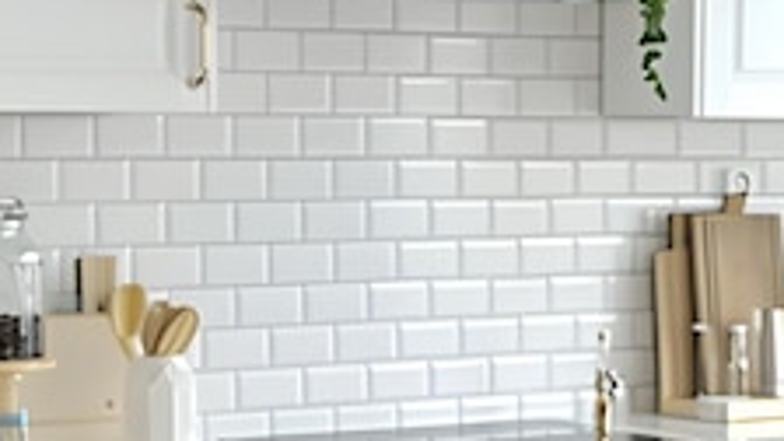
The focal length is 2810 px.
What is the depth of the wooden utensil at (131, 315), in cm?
533.6
